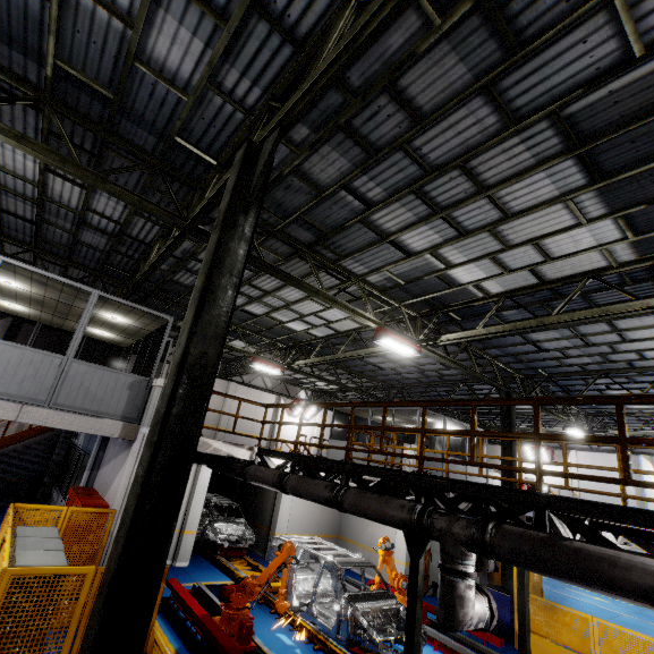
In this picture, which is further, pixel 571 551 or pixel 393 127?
pixel 393 127

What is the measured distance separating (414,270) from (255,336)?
920cm

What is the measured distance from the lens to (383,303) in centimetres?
1171

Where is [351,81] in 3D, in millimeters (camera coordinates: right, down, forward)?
(349, -3514, 5214)

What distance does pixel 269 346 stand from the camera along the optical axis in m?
18.5

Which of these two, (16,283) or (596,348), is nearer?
(16,283)

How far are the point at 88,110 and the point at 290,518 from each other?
1535 centimetres

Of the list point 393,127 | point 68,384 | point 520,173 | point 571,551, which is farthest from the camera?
point 68,384

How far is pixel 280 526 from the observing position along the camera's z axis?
1498 centimetres

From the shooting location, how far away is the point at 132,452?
29.2 feet

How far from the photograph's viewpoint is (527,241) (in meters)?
7.83

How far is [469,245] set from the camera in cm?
832

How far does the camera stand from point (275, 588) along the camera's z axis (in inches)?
449

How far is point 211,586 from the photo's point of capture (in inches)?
433

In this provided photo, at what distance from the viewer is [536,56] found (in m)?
4.61

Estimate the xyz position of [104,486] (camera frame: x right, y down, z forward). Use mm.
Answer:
(-6236, 4480, 9954)

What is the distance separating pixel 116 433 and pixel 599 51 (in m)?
11.2

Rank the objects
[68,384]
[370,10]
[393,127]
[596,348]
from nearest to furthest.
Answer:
[370,10]
[393,127]
[68,384]
[596,348]

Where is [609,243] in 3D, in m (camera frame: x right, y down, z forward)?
(5.69, -1.69, 7.52)

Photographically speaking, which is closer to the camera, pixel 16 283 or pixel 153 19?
pixel 153 19

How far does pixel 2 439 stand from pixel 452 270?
1981 cm

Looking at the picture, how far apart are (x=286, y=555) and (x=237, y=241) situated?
7792 mm

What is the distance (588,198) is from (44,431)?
19.9 metres
